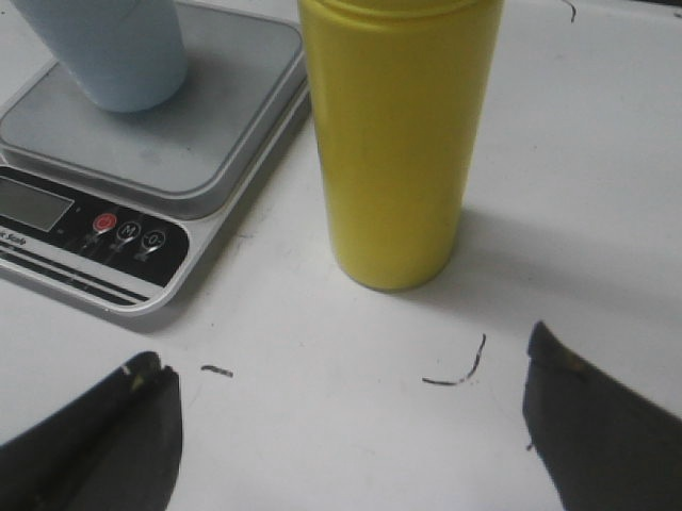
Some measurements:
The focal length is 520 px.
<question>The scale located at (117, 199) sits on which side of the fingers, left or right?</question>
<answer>Left</answer>
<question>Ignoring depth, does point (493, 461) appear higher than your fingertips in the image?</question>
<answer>Nope</answer>
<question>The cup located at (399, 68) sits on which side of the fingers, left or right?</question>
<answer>Right</answer>
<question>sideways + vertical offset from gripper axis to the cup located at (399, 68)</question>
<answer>Right: 14 mm / up: 65 mm</answer>
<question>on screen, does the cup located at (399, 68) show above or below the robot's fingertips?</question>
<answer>Above</answer>
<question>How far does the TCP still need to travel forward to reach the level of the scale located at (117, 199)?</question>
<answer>Around 170 mm</answer>
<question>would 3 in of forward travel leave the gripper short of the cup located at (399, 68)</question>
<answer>Nope</answer>
